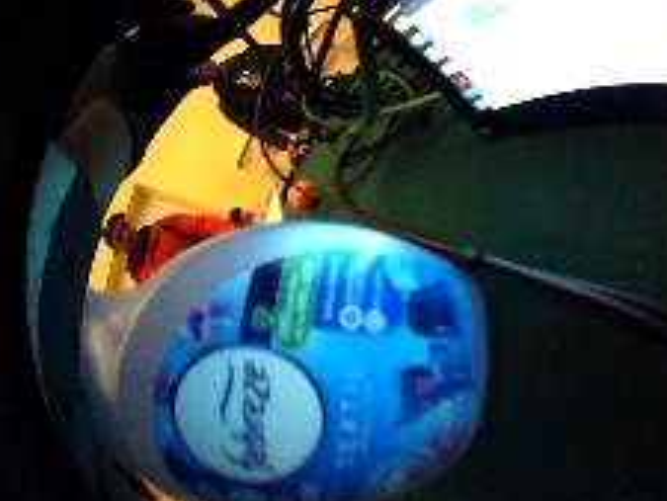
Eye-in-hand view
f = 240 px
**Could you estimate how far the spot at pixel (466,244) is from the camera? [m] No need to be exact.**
Looks like 0.11 m.

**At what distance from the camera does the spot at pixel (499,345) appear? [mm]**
78 mm from the camera.

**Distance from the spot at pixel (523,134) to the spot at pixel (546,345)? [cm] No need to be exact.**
10 cm or so.

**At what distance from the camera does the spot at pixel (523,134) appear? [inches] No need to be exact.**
The camera is 3 in from the spot at pixel (523,134).

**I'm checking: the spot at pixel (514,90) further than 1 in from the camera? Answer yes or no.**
yes

